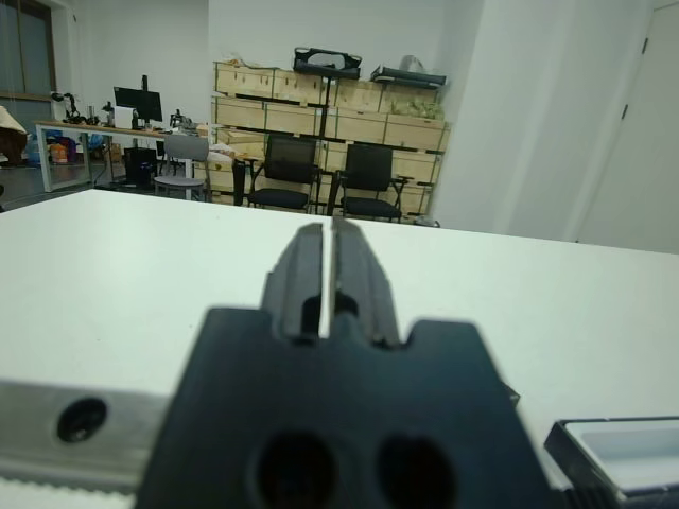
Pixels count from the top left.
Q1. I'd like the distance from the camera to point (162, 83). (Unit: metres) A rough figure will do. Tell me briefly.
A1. I'd say 3.5 m.

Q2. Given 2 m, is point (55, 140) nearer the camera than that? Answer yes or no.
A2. no

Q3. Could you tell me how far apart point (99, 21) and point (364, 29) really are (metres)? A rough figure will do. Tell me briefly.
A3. About 2.9 m apart.

